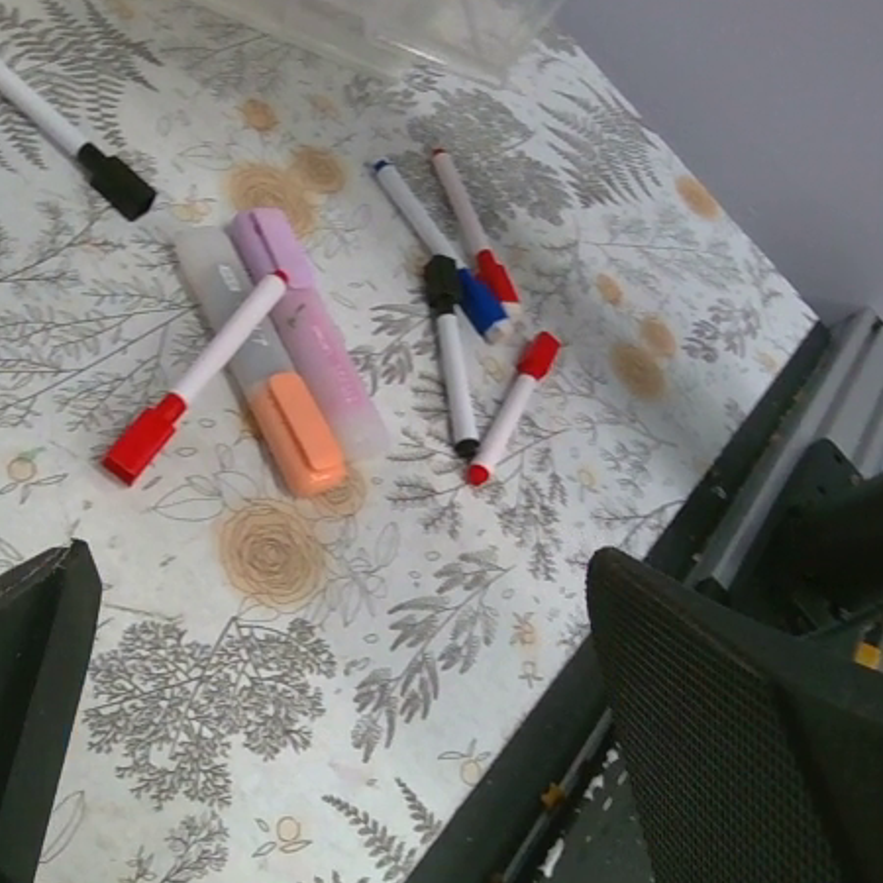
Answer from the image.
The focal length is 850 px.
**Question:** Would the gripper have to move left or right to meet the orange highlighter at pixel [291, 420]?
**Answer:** left

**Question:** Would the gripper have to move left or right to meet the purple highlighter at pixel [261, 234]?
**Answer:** left

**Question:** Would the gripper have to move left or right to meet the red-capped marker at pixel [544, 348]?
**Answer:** right

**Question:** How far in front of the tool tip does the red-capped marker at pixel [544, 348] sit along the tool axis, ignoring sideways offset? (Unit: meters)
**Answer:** 0.222 m

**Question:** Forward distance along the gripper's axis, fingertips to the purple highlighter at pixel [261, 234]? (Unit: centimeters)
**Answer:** 21.1 cm

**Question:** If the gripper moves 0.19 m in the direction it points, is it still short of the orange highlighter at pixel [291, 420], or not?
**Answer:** no

